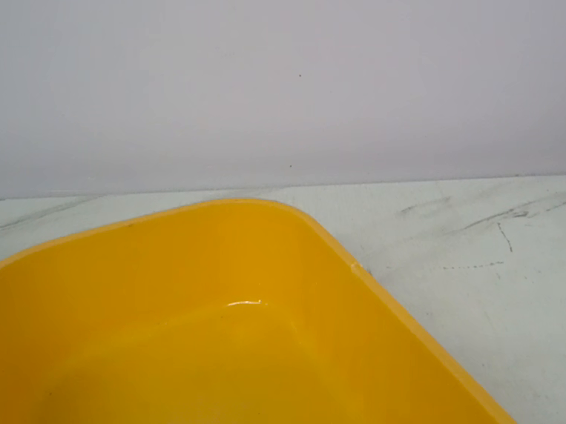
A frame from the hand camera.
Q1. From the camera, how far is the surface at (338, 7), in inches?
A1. 16 inches, roughly.

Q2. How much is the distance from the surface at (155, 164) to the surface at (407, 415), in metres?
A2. Estimated: 0.33 metres.

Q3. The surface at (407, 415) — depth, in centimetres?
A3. The surface at (407, 415) sits about 20 centimetres away.

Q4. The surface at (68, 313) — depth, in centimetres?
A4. Maybe 26 centimetres.

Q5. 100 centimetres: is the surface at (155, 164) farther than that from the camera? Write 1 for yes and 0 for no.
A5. 0

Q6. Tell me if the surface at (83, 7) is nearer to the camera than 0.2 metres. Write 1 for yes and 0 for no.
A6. 0

